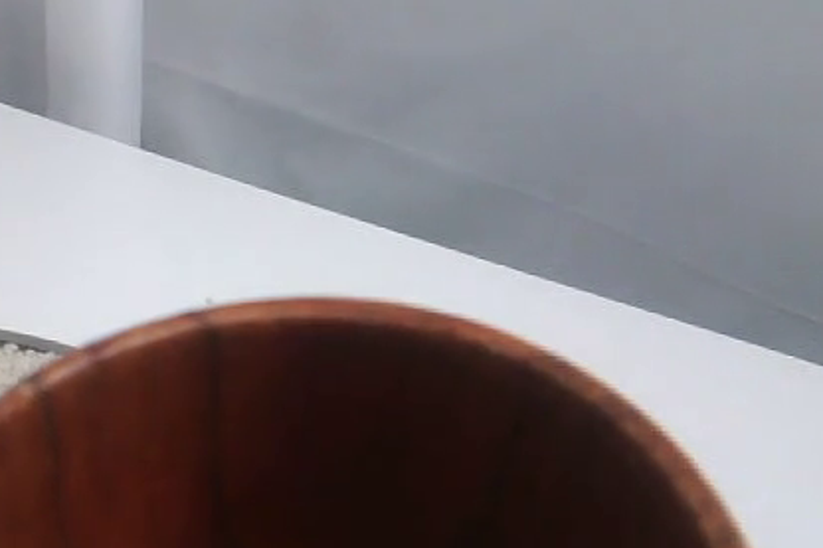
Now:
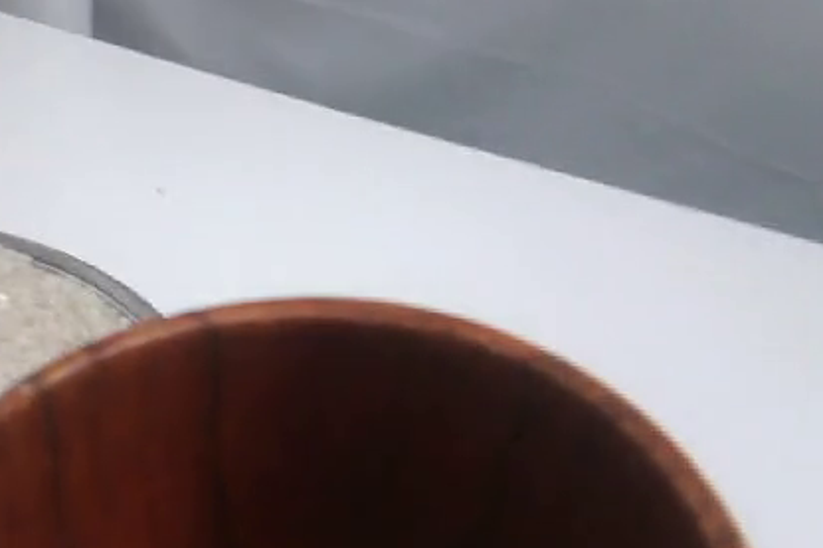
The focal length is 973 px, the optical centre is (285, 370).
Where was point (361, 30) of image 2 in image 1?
[385, 155]
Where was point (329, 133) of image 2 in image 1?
[357, 253]
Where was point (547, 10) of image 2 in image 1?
[562, 146]
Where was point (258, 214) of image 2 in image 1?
hidden
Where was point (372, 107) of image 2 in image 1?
[394, 226]
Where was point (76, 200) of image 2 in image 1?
[120, 310]
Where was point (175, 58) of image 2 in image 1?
[206, 172]
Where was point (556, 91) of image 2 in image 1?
[571, 220]
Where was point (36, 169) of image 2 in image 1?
[82, 279]
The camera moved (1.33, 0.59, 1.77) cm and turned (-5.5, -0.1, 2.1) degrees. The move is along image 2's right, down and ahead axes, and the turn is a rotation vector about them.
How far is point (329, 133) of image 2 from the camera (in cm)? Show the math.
In image 1: (357, 253)
Lens distortion: small
With the camera's turn undone = (357, 253) rotated by (5.5, 0.1, -2.1) degrees = (354, 154)
Disparity in x = 354 − 329 = 25 px
Pixels from centre = 354 − 285 = 69 px
Depth = (focal length × move right − pixels from centre × move ahead) / disparity = (973 × 1.33 − 69 × 1.77) / 25 = (1294.09 − 122.13) / 25 = 1171.96 / 25 = 46.9 cm
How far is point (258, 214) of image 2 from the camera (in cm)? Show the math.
In image 1: hidden, so can't triangulate
Estimated depth ≈ 40.8 cm
